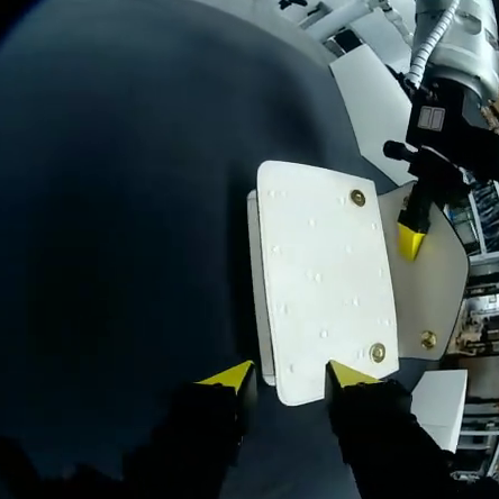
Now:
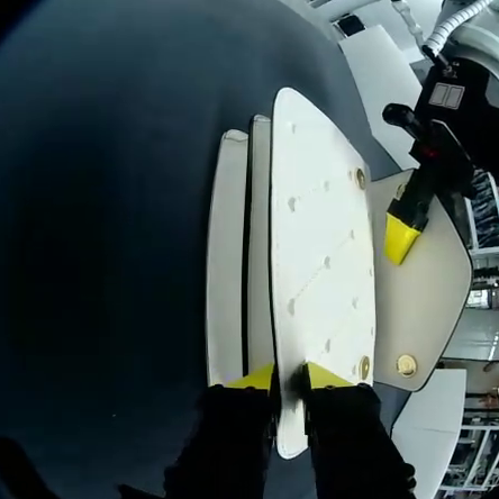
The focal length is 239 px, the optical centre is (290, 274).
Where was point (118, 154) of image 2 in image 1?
[152, 199]
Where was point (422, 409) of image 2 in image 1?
[421, 407]
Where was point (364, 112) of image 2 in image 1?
[354, 135]
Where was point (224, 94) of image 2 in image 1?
[224, 144]
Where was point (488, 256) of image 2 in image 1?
[498, 260]
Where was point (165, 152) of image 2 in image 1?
[185, 196]
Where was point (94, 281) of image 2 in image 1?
[142, 284]
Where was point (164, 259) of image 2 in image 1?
[188, 270]
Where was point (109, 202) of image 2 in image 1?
[150, 233]
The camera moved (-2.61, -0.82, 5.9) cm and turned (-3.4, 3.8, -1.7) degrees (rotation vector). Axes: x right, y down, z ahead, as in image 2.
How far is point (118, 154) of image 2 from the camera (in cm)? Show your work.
Match in image 1: (152, 199)
Lens distortion: too large to triangulate
Depth by eye ≈ 9.2 cm
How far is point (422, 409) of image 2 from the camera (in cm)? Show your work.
Match in image 1: (421, 407)
Lens distortion: too large to triangulate
Depth by eye ≈ 40.1 cm
